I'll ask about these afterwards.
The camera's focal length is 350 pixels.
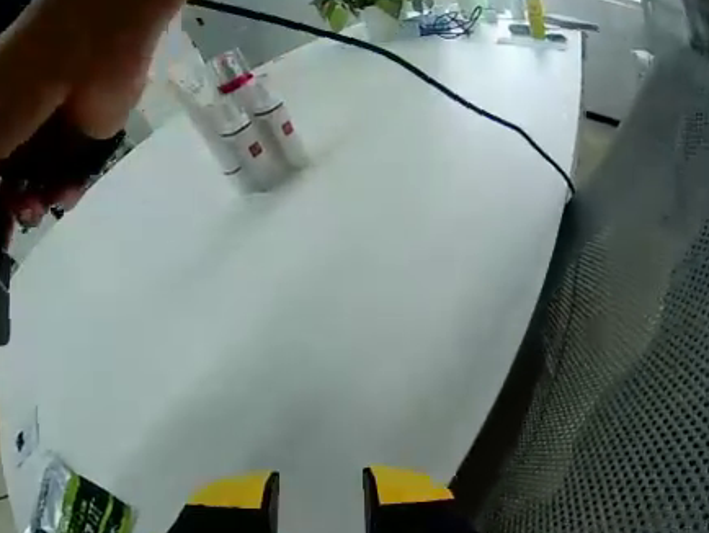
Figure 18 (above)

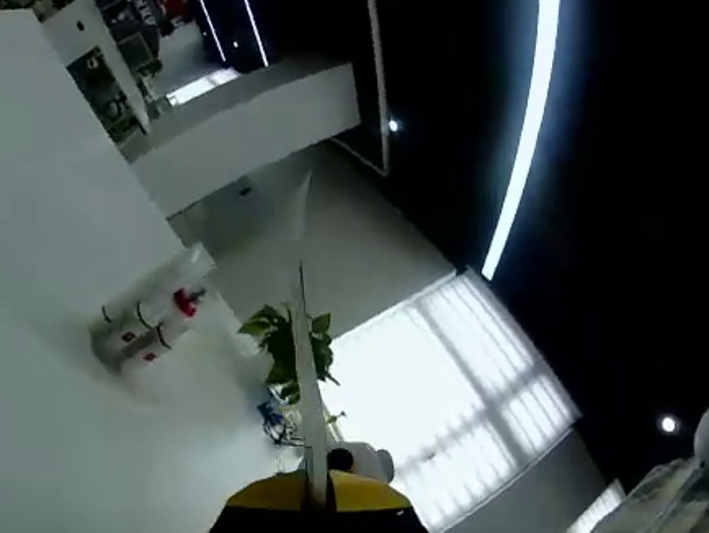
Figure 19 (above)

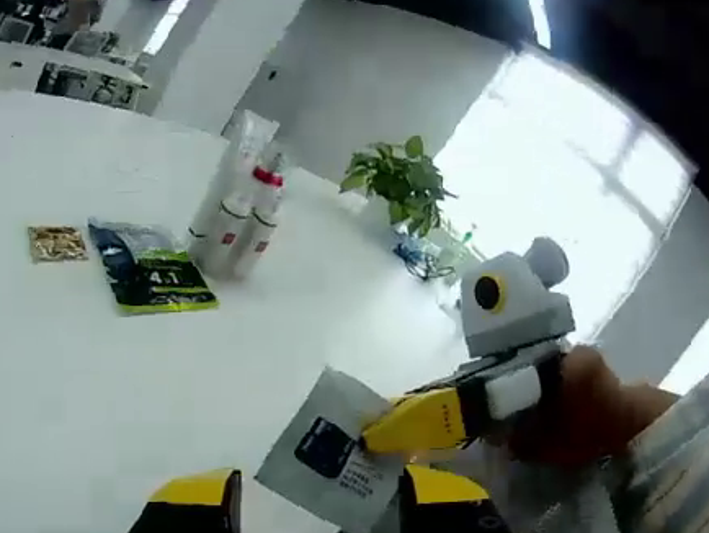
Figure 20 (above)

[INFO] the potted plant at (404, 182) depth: 112 centimeters.
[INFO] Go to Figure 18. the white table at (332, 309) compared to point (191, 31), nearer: The white table at (332, 309).
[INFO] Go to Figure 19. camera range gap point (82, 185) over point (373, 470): 26 centimeters.
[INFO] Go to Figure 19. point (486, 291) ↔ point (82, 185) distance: 305 centimeters.
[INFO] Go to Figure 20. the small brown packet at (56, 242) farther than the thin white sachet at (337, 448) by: 11 centimeters.
